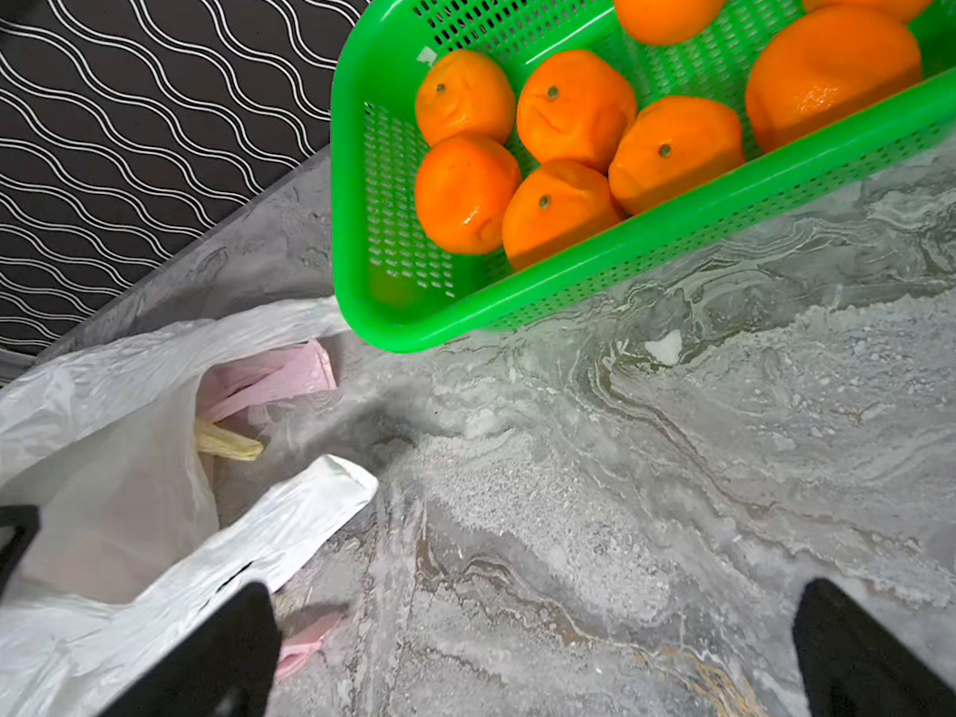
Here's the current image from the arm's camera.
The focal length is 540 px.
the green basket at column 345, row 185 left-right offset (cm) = 12.8 to the left
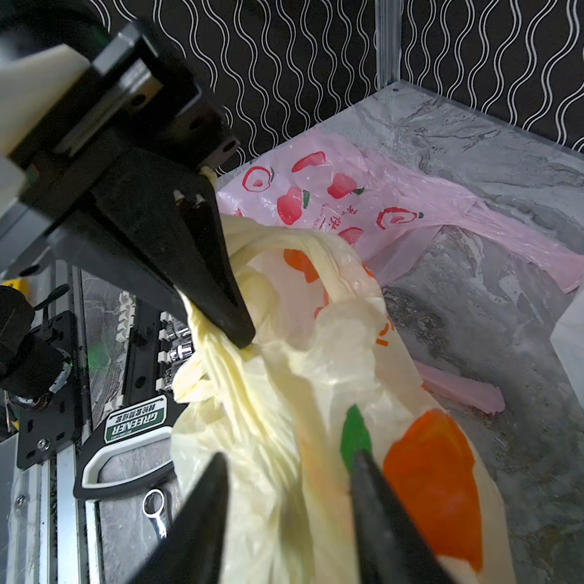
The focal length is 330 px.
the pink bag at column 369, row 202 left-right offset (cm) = 10.8 to the right
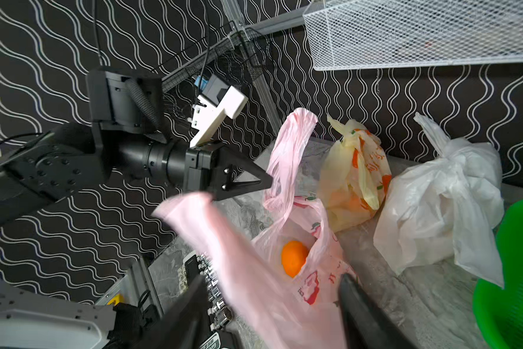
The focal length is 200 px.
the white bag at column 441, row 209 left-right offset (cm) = 27.7 to the right
